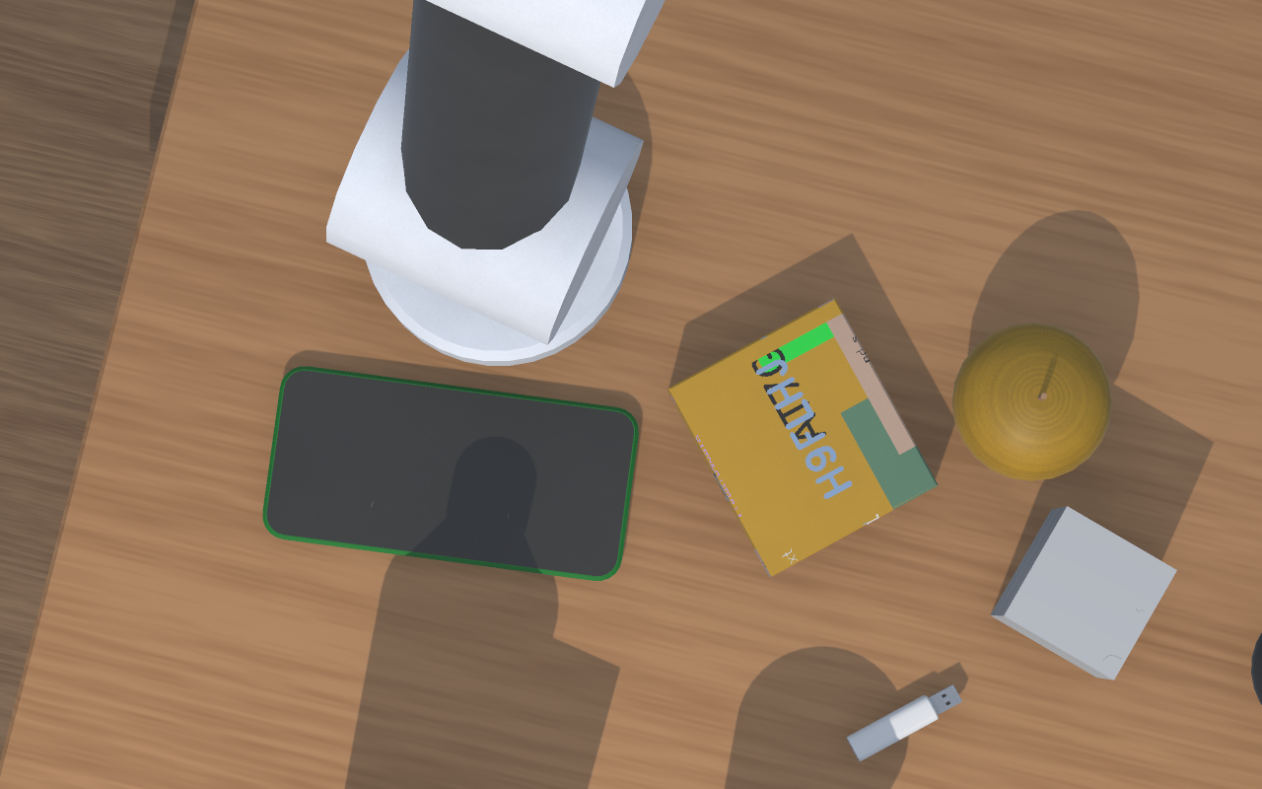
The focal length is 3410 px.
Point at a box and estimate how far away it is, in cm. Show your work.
Position in the image: (802, 437)
Edges: (751, 343), (853, 530)
Size in the image = √((853 - 751)² + (530 - 343)²) = 213 px
True size ≈ 8.8 cm
Distance = focal length · true size / size in the image = 3410 · 8.8 / 213 = 140.9 cm
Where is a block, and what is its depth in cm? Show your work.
Position in the image: (1084, 593)
Edges: (1024, 558), (1144, 628)
Size in the image = √((1144 - 1024)² + (628 - 558)²) = 139 px
True size ≈ 5.6 cm
Distance = focal length · true size / size in the image = 3410 · 5.6 / 139 = 137.4 cm
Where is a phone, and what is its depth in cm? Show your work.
Position in the image: (451, 473)
Edges: (271, 449), (629, 497)
Size in the image = √((629 - 271)² + (497 - 449)²) = 361 px
True size ≈ 15.1 cm
Distance = focal length · true size / size in the image = 3410 · 15.1 / 361 = 142.6 cm
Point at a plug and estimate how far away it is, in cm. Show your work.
Position in the image: (902, 722)
Edges: (853, 749), (957, 692)
Size in the image = √((957 - 853)² + (749 - 692)²) = 119 px
True size ≈ 4.9 cm
Distance = focal length · true size / size in the image = 3410 · 4.9 / 119 = 140.4 cm
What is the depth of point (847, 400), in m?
1.41
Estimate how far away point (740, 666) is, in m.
1.43
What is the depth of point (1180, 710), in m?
1.43
